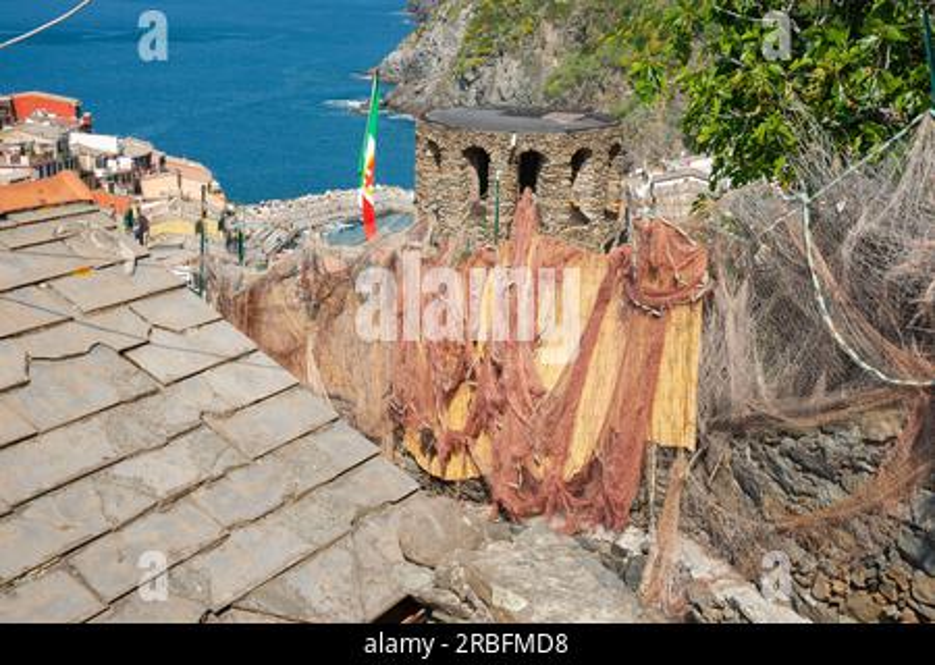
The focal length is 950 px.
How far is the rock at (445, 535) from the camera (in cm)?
370.9
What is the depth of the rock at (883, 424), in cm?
638.1
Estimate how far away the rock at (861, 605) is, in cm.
663.3
